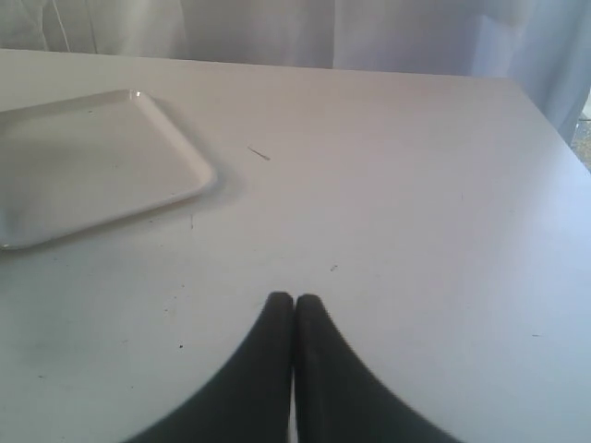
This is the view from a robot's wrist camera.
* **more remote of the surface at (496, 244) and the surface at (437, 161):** surface at (437, 161)
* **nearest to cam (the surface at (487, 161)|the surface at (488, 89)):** surface at (487, 161)
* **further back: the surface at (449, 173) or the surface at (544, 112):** surface at (544, 112)
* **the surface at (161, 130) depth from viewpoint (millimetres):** 542
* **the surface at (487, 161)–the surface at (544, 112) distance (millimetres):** 305
